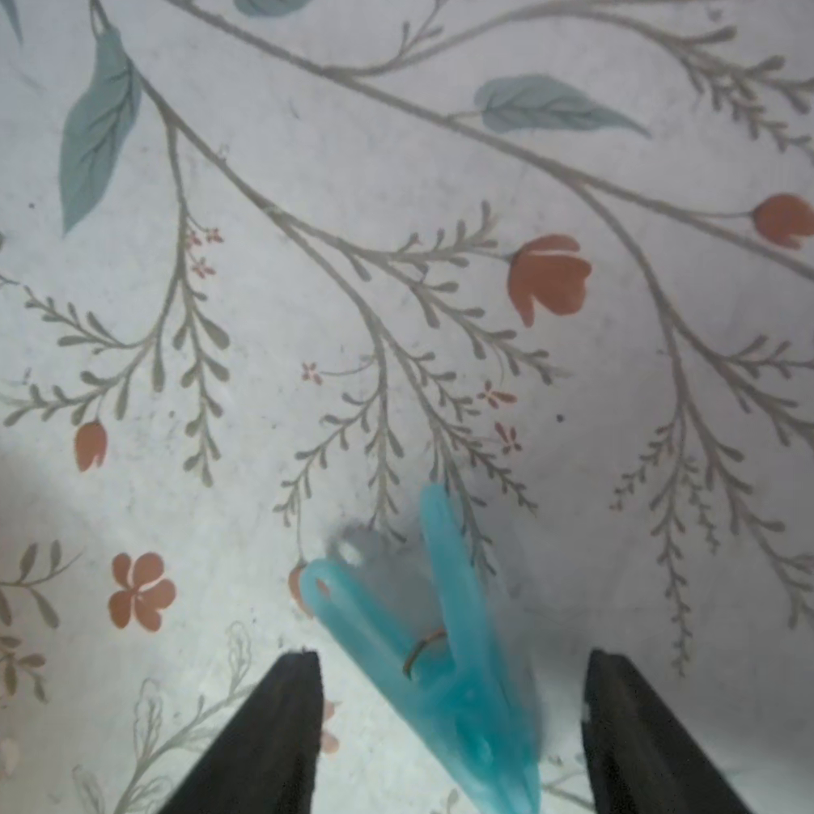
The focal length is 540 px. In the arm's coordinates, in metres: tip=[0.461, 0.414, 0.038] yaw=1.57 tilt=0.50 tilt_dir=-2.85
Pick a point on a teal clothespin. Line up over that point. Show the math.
Teal clothespin: at (477, 701)
Where the gripper would land: (458, 673)
Offset right in the picture ≈ 0.004 m
Offset up in the picture ≈ -0.004 m
Picture right, in the arm's axes = (cos(yaw), sin(yaw)) = (cos(1.57), sin(1.57)) = (0.001, 1.000)
Picture up, in the arm's axes = (-sin(yaw), cos(yaw)) = (-1.000, 0.001)
Move = offset right × picture right + offset up × picture up = 0.004 × (0.001, 1.000) + (-0.004) × (-1.000, 0.001) = (0.004, 0.004) m
Target = tip + move = (0.461, 0.414) + (0.004, 0.004) = (0.465, 0.418) m
Distance to move = √(0.004² + 0.004²) = 0.006 m
Lined up to begin with (within 0.02 m)? 0.006 < 0.02, so yes
